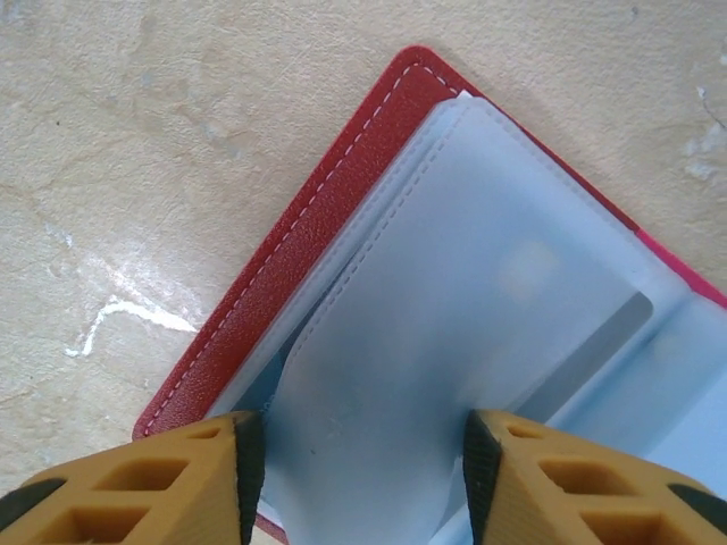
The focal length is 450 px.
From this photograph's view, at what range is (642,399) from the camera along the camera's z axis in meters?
0.090

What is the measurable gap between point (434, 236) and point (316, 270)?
0.024 m

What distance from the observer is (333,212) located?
0.297 ft

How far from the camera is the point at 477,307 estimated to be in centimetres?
8.7

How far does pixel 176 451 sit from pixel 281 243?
4.3 cm

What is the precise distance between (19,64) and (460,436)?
0.117m

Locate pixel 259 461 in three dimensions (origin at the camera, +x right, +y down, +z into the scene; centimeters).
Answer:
(-2.1, 4.0, 9.2)

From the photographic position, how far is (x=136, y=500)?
6.0cm

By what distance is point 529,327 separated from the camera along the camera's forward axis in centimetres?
8.8

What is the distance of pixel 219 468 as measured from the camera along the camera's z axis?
0.070 meters

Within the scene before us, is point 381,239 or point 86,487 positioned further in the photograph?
point 381,239

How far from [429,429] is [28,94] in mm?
107

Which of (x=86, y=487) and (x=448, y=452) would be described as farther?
(x=448, y=452)

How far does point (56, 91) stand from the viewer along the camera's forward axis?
0.090 metres

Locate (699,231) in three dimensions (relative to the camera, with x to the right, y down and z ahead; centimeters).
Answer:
(7.1, -0.8, 9.3)

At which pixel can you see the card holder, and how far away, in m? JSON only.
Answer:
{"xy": [307, 227], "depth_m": 0.092}

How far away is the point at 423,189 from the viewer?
0.277 ft
